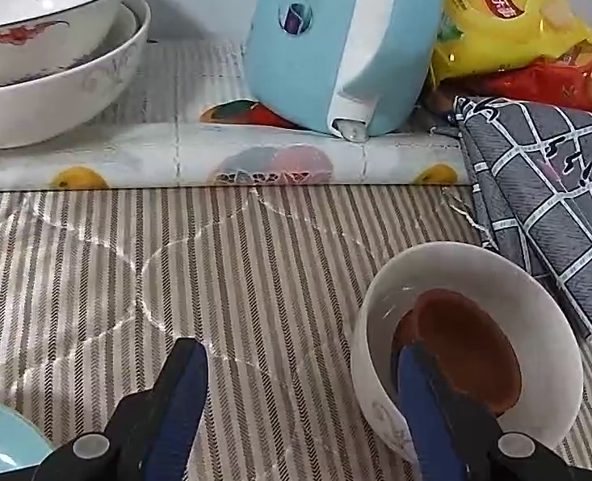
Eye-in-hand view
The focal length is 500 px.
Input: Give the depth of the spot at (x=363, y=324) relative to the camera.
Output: 8.3 inches
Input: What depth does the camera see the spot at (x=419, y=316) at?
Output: 9.2 inches
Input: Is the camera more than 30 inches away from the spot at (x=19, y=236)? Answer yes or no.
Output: no
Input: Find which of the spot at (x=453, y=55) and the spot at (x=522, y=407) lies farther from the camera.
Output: the spot at (x=453, y=55)
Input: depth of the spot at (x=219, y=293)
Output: 10.8 inches
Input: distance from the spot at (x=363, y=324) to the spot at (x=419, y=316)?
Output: 1.5 inches
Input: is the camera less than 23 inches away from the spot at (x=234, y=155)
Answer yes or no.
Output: yes
